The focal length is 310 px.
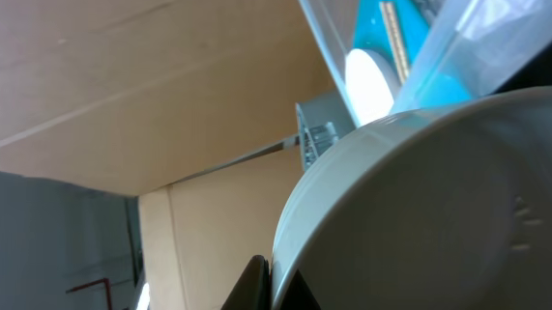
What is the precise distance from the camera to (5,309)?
233.6cm

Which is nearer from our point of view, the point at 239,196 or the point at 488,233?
the point at 488,233

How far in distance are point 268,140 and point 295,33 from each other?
479 mm

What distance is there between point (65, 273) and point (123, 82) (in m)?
2.88

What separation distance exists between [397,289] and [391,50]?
0.30 meters

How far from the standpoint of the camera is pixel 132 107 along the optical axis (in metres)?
0.64

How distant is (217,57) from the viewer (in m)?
0.58

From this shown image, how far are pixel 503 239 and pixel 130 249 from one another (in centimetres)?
321.4

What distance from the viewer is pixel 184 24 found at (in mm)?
487

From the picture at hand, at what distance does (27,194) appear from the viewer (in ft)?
8.64

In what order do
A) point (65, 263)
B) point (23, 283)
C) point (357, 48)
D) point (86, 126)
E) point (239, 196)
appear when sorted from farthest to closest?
point (65, 263) → point (23, 283) → point (239, 196) → point (86, 126) → point (357, 48)

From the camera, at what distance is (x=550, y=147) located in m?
0.10

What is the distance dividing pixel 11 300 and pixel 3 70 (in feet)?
9.36

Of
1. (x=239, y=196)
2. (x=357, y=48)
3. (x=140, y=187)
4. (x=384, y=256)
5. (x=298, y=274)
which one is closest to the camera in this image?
(x=298, y=274)

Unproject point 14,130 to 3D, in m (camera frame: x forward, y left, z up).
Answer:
(0.587, 0.500, 0.046)

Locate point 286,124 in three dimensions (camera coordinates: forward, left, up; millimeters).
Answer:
(949, -32, 93)

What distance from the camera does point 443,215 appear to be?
0.13 m

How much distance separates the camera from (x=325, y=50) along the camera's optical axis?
0.884ft

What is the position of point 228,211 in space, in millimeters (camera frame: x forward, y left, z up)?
(1227, 186, -220)

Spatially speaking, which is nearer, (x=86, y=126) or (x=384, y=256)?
(x=384, y=256)

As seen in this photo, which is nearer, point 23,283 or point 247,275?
point 247,275

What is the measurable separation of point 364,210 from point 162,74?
1.788 feet

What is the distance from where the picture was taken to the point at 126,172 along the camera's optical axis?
915 mm
